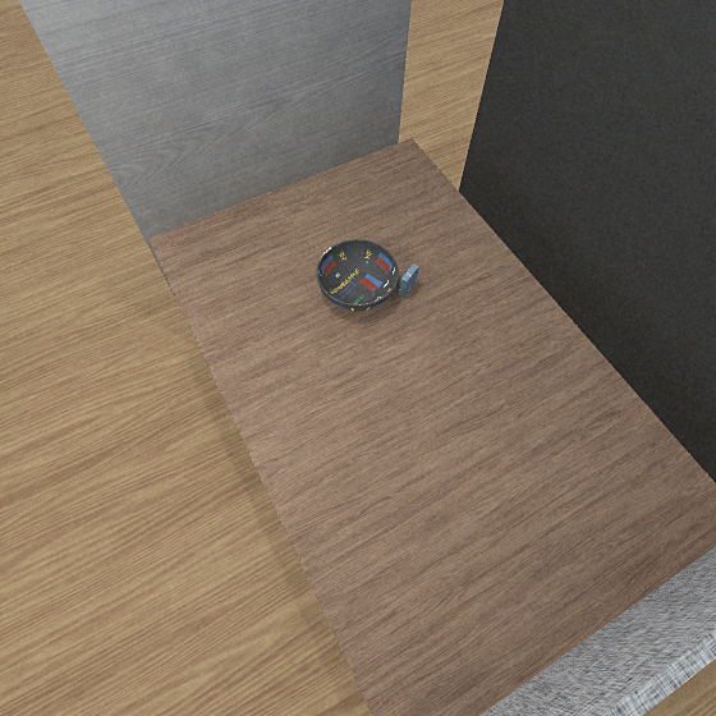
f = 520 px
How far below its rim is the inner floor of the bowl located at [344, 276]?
59 millimeters
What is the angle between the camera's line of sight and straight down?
28 degrees
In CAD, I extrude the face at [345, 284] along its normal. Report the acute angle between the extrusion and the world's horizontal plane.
89 degrees
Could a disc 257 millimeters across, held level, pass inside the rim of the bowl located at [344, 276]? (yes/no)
no
